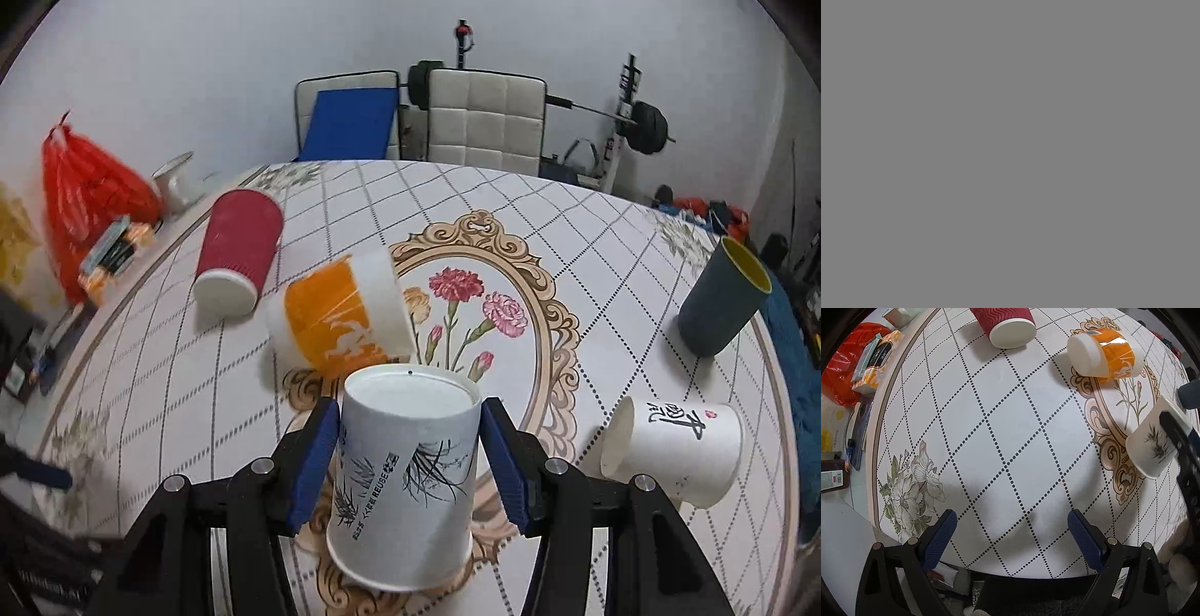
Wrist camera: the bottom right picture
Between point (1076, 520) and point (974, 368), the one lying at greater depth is point (974, 368).
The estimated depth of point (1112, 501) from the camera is 16.2 cm.
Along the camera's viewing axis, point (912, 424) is 16.8 cm out.
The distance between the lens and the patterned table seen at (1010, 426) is 16.2 cm.
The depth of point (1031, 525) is 16.9 cm.
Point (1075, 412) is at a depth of 15.7 cm.
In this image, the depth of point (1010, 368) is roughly 15.6 cm.
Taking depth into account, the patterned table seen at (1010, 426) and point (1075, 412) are 8.2 cm apart.
